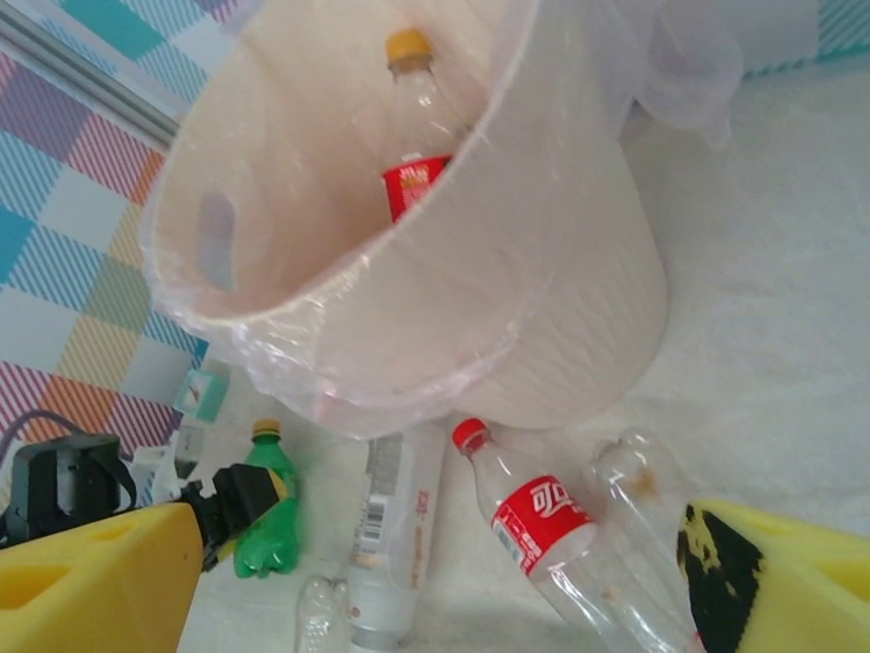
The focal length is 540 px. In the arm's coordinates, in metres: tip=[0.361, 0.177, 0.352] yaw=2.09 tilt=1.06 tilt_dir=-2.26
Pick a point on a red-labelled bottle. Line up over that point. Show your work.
Red-labelled bottle: pixel (537, 517)
Where the gripper would land: (711, 589)
Gap right in the image ≈ -0.091 m
Gap up in the image ≈ 0.046 m
Image right, in the arm's axes = (cos(yaw), sin(yaw)) = (cos(2.09), sin(2.09)) = (-0.496, 0.868)
Image up, in the arm's axes = (-sin(yaw), cos(yaw)) = (-0.868, -0.496)
Move = gap right × image right + gap up × image up = -0.091 × (-0.496, 0.868) + 0.046 × (-0.868, -0.496) = (0.005, -0.102) m
New position = tip + move = (0.361, 0.177) + (0.005, -0.102) = (0.366, 0.075) m
Length of the move = √(0.005² + (-0.102)²) = 0.102 m
Lined up to begin with (within 0.02 m)? 0.102 ≥ 0.02, so no
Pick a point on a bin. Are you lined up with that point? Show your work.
Bin: pixel (571, 272)
Where the gripper would land: (711, 589)
Gap right in the image ≈ -0.008 m
Gap up in the image ≈ 0.142 m
Image right, in the arm's axes = (cos(yaw), sin(yaw)) = (cos(2.09), sin(2.09)) = (-0.496, 0.868)
Image up, in the arm's axes = (-sin(yaw), cos(yaw)) = (-0.868, -0.496)
Move = gap right × image right + gap up × image up = -0.008 × (-0.496, 0.868) + 0.142 × (-0.868, -0.496) = (-0.119, -0.077) m
New position = tip + move = (0.361, 0.177) + (-0.119, -0.077) = (0.242, 0.100) m
Length of the move = √((-0.119)² + (-0.077)²) = 0.142 m
Lined up (within 0.02 m)? 0.142 ≥ 0.02, so no
